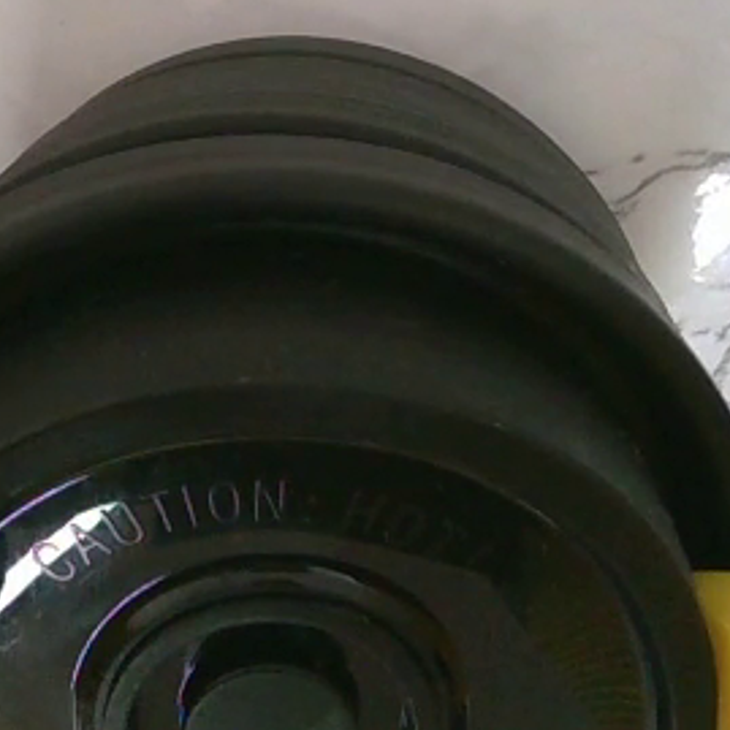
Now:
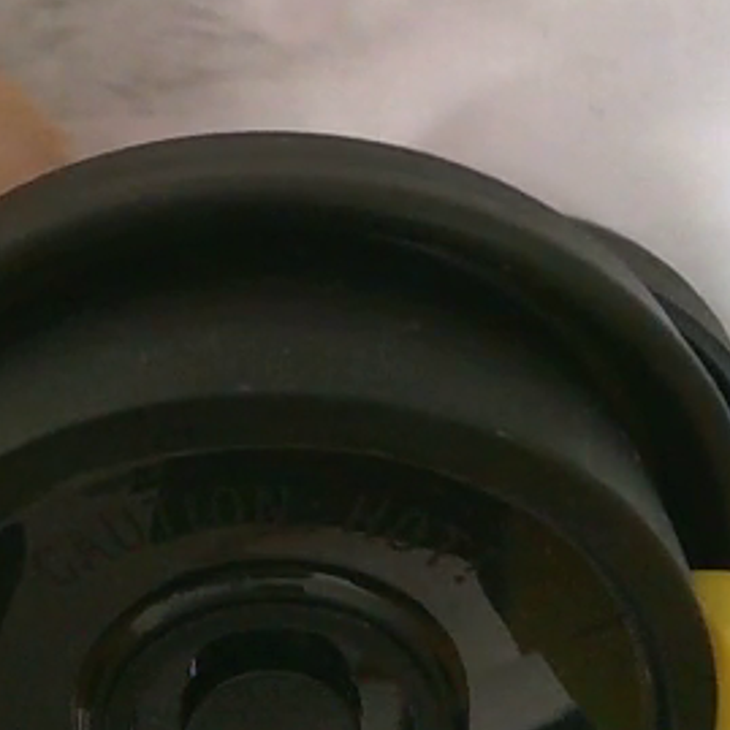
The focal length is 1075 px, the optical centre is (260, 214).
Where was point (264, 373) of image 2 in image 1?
on the gripper
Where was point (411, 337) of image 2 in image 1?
on the gripper
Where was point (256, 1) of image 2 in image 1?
out of view
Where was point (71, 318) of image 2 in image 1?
on the gripper
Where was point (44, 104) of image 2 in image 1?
out of view
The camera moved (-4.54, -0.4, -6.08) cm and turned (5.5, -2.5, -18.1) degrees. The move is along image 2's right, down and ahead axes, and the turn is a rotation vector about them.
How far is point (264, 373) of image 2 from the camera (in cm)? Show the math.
In image 1: it moves with the camera, so can't triangulate
Depth by eye ≈ 6.9 cm
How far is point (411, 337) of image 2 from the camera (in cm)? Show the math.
In image 1: it moves with the camera, so can't triangulate
Depth by eye ≈ 7.4 cm
